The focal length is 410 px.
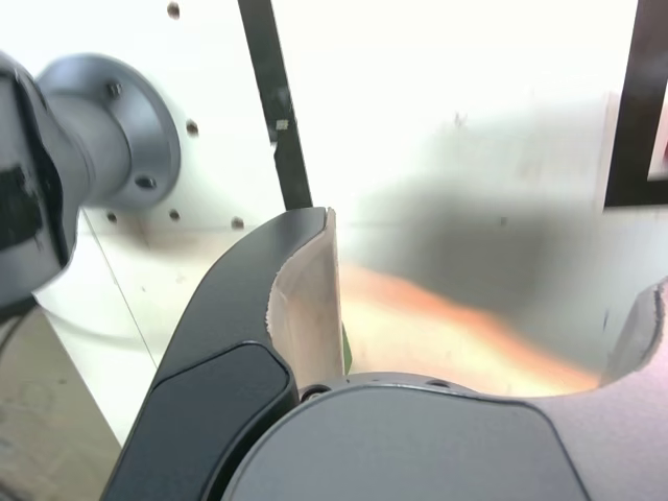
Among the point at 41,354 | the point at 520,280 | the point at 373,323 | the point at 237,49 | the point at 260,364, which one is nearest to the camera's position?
the point at 260,364

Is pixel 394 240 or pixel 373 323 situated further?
pixel 373 323

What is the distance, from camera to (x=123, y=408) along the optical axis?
450 millimetres

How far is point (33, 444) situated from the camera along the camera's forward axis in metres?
2.11

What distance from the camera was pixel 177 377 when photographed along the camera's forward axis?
70 millimetres

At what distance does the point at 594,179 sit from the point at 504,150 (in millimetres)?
50

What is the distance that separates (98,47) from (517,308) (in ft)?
1.04

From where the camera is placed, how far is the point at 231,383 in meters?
0.07

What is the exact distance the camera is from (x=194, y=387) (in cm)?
6.8

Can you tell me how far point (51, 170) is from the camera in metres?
0.21

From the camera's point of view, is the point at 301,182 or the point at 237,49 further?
the point at 301,182

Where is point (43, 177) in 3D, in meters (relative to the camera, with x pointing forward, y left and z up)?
(0.205, 0.146, 0.037)

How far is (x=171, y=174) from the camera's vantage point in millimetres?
277

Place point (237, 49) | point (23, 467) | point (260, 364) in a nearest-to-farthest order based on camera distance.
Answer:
point (260, 364)
point (237, 49)
point (23, 467)

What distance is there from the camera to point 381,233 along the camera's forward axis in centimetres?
26.8

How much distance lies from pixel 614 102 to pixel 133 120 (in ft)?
0.89

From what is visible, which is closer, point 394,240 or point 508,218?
point 508,218

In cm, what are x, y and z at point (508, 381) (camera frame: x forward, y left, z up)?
(29.9, -13.2, -9.6)

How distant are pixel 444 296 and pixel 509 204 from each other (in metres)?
0.08

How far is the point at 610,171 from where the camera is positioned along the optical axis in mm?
216

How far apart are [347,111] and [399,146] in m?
0.04

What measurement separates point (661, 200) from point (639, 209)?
10mm

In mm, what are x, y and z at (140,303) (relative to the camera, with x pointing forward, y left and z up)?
(359, 169, -46)
